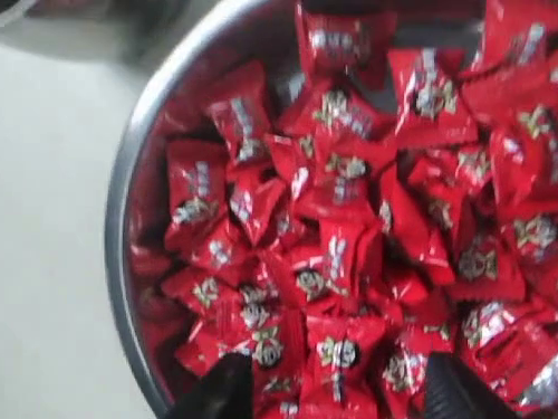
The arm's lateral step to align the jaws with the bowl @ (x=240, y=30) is 0.03 meters left.
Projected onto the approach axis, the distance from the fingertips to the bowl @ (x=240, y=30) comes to 0.10 meters.
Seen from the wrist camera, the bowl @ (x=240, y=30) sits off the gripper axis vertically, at 0.07 meters up.
